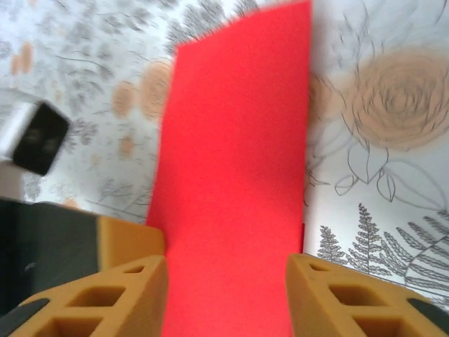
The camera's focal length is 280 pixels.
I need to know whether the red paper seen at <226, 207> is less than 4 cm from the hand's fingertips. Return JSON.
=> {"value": false}
